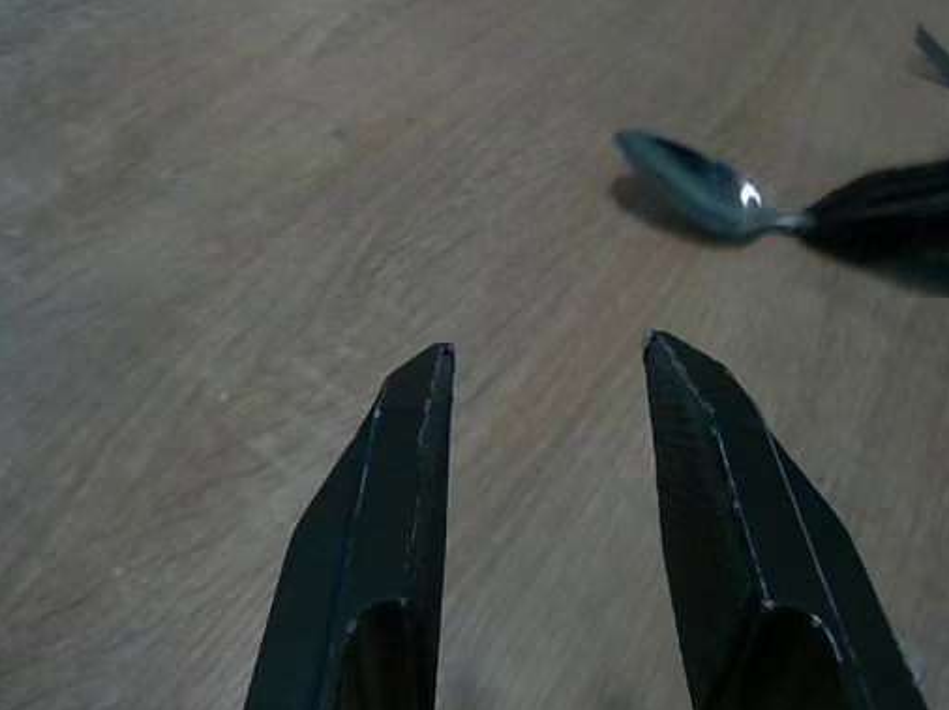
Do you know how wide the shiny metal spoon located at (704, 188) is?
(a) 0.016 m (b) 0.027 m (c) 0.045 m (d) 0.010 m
b
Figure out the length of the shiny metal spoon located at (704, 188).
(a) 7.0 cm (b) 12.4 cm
a
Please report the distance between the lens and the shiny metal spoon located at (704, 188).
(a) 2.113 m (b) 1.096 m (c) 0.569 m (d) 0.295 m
d
